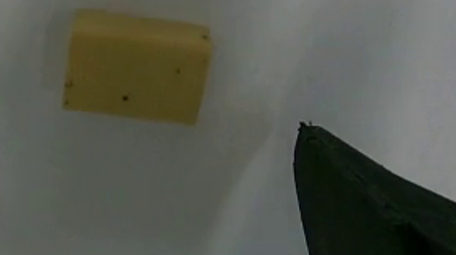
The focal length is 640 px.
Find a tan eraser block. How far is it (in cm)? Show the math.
Position in the image: (138, 66)
Endpoints: (68, 58), (207, 76)
Apparent span = sqrt((207 - 68)**2 + (76 - 58)**2) = 140 px
Actual span ~ 3.2 cm
Depth = focal length * actual span / apparent span = 640 * 3.2 / 140 = 14.6 cm
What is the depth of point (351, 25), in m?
0.15
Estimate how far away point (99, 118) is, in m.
0.16
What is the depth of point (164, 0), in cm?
14.9
